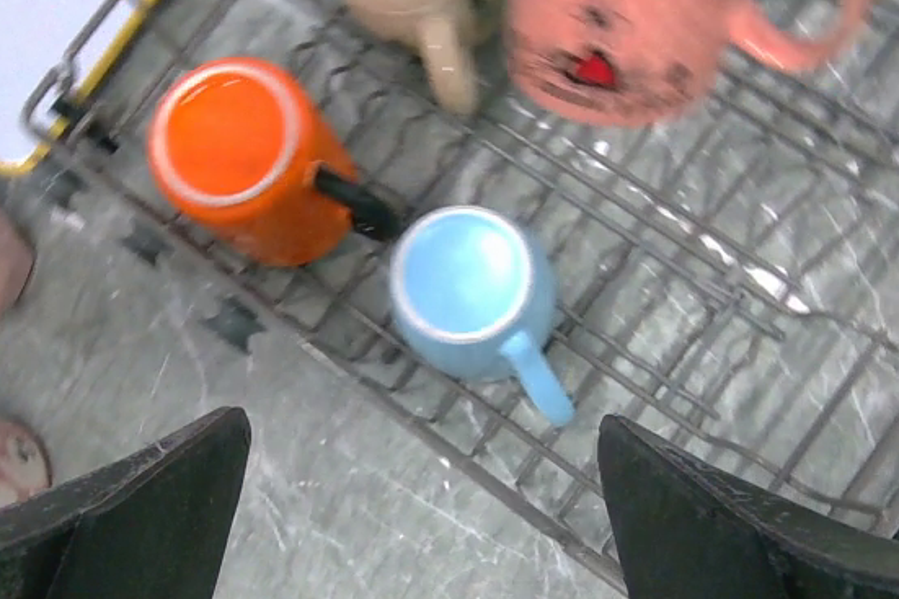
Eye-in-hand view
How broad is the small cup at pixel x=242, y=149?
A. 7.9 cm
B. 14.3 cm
A
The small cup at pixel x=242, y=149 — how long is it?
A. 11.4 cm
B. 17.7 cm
A
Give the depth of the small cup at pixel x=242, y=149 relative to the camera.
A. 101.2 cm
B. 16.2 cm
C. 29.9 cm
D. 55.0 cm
C
